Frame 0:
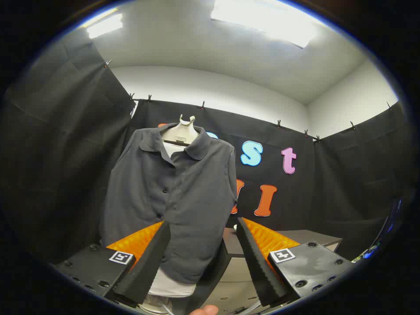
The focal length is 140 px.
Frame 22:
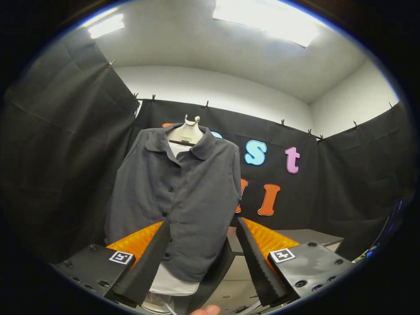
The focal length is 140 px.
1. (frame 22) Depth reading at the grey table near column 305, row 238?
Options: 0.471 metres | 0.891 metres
0.471 metres
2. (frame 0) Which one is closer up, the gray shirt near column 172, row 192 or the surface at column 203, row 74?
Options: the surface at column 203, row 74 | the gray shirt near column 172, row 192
the gray shirt near column 172, row 192
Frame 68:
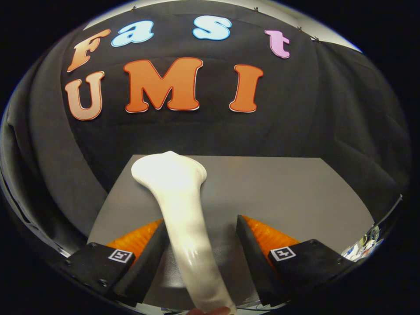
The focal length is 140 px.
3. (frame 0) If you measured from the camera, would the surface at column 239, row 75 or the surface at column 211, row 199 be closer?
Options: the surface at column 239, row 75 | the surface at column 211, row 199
the surface at column 211, row 199
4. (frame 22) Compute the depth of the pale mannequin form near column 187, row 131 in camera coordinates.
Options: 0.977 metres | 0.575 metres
0.575 metres
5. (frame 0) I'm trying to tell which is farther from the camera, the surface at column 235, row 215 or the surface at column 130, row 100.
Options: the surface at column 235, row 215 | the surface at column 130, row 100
the surface at column 130, row 100
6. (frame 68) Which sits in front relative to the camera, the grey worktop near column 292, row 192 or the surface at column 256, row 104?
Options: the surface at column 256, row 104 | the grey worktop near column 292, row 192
the grey worktop near column 292, row 192
